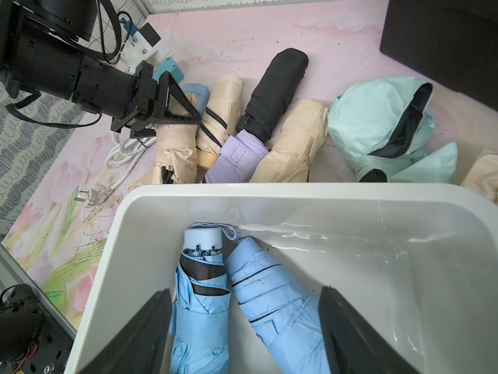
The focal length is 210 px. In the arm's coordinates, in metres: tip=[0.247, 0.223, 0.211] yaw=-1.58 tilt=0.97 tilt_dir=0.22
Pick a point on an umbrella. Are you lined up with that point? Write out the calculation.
Umbrella: at (278, 306)
Spot straight below the gripper: (287, 298)
Gap right in the picture: about -0.011 m
Gap up in the picture: about -0.006 m
Picture right, in the arm's axes = (cos(yaw), sin(yaw)) = (cos(-1.58), sin(-1.58)) = (-0.009, -1.000)
Picture up, in the arm's axes = (-sin(yaw), cos(yaw)) = (1.000, -0.009)
Move = gap right * picture right + gap up * picture up = -0.011 * (-0.009, -1.000) + (-0.006) * (1.000, -0.009) = (-0.006, 0.011) m
New position = tip + move = (0.247, 0.223) + (-0.006, 0.011) = (0.241, 0.234) m
Distance to move = sqrt((-0.006)^2 + 0.011^2) = 0.013 m
Lined up (within 0.02 m)? 0.013 < 0.02, so yes
